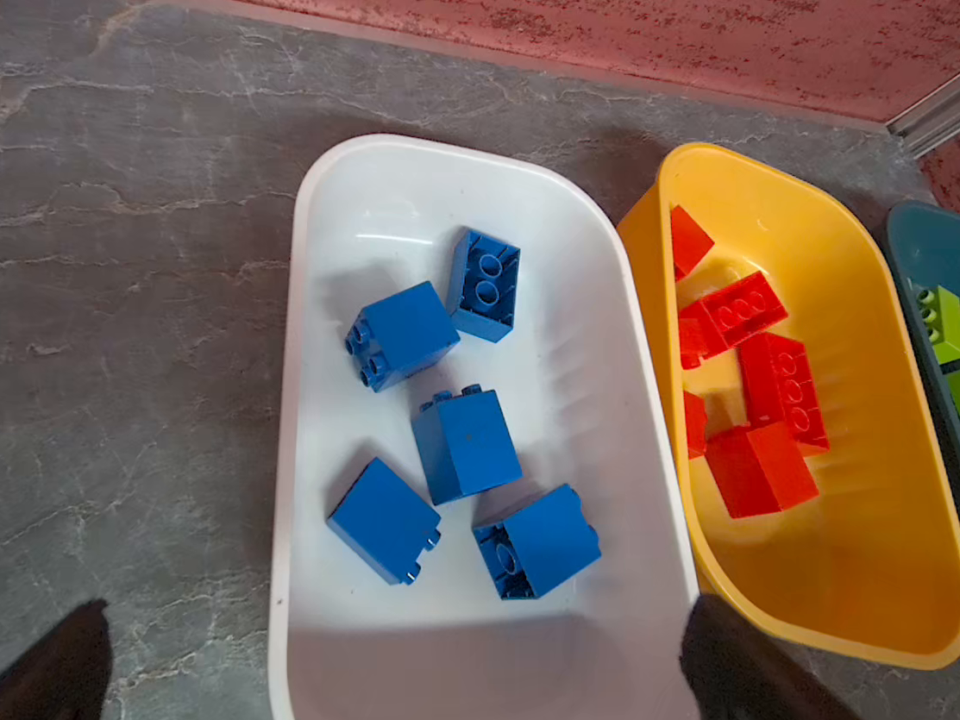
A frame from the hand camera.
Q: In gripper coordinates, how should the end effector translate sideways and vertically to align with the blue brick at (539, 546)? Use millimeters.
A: Right 62 millimeters, down 110 millimeters.
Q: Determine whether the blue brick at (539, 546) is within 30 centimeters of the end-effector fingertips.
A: Yes.
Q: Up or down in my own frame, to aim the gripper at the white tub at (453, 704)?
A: Down.
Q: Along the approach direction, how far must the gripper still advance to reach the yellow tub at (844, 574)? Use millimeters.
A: 153 millimeters.
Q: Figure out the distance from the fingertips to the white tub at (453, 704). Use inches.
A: 7.3 inches.
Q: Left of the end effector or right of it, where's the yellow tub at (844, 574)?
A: Right.
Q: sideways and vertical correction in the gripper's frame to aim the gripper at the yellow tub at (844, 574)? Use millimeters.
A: Right 243 millimeters, down 176 millimeters.
